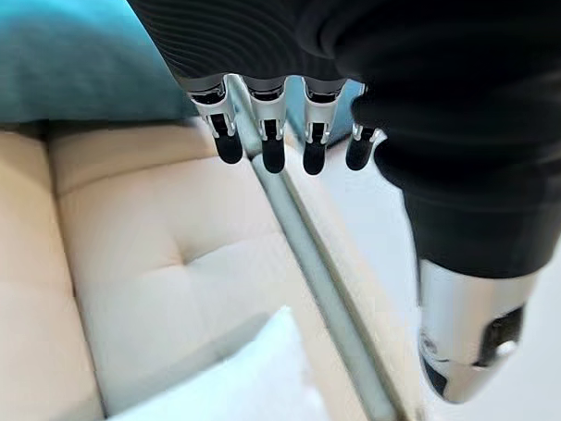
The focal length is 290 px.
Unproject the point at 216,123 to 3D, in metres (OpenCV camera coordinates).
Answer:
(-0.034, -0.046, 0.159)

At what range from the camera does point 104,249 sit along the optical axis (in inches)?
18.95

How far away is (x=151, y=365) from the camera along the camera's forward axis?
0.412m

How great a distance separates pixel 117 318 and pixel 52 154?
322mm

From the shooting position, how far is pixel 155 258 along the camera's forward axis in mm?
483

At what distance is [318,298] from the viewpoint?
1.650ft

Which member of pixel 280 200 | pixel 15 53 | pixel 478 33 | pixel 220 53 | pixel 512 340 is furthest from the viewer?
pixel 280 200

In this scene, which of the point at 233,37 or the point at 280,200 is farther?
the point at 280,200

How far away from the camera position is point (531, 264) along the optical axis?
0.047 meters

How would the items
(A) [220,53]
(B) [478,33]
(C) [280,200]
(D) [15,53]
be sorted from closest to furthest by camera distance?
(B) [478,33] → (A) [220,53] → (D) [15,53] → (C) [280,200]

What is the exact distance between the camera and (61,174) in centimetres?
53.3

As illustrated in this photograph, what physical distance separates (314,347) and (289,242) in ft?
0.613

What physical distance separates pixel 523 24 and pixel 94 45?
52.7cm

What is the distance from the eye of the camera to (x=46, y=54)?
0.397 metres

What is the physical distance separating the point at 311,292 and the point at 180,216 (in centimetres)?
27.0

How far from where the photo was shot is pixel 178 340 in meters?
0.430

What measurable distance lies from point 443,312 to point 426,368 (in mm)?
29

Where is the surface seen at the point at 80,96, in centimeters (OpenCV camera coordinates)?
(-29.4, -16.7, 44.9)

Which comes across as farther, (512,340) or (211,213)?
(211,213)

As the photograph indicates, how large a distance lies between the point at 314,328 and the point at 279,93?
16.16 inches

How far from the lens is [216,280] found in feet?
1.572

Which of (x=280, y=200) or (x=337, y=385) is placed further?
(x=280, y=200)

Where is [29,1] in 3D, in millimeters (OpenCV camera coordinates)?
(-315, -263, 382)
